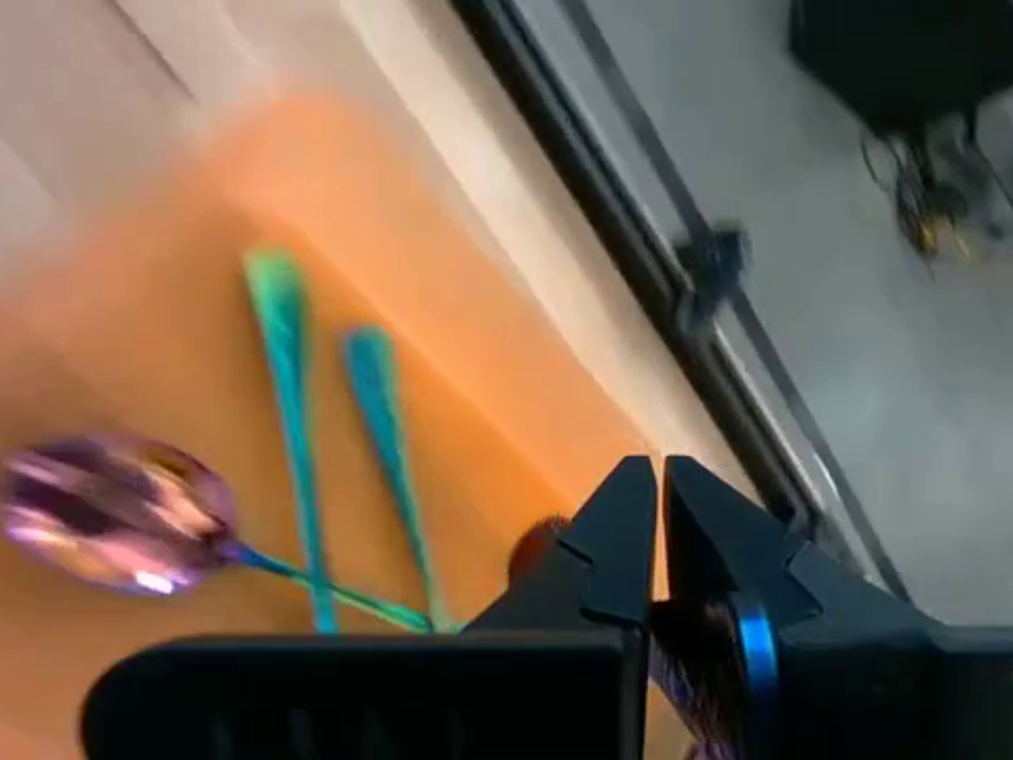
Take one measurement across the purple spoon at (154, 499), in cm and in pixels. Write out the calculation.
Real size ~ 4.4 cm
Endpoints: (154, 442), (154, 594)
Size in pixels = 594 - 442 = 152 px
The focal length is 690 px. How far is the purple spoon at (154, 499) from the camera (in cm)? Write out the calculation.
Depth = focal length * real size / size in pixels = 690 * 4.4 / 152 = 20.0 cm
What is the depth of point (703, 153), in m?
1.895
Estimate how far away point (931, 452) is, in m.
2.553
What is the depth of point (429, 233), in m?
0.294
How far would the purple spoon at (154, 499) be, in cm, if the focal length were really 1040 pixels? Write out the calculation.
Depth = focal length * real size / size in pixels = 1040 * 4.4 / 152 = 30.1 cm
